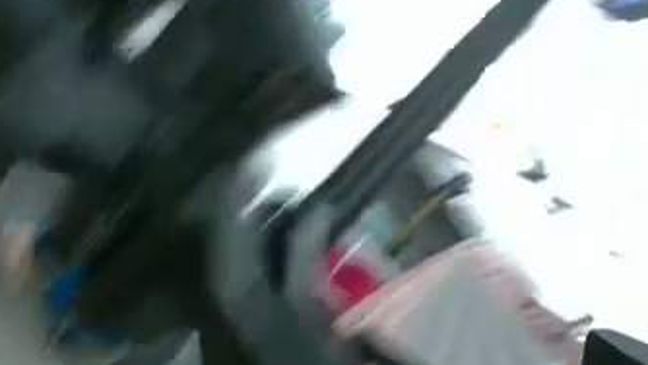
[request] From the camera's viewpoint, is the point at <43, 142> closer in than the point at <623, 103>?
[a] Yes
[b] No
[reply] [a]
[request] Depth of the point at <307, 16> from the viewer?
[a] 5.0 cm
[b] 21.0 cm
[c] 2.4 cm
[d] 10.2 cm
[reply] [b]
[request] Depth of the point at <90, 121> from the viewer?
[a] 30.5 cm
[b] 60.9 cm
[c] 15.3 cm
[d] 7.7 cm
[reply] [c]
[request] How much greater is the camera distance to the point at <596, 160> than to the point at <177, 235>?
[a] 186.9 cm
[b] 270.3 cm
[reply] [b]
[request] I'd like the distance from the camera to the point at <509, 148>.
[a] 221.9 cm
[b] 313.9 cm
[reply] [b]
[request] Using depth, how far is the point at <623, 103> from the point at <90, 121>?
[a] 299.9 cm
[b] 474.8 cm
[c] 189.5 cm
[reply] [a]
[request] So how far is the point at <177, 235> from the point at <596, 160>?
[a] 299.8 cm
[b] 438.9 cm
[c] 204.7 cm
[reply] [a]
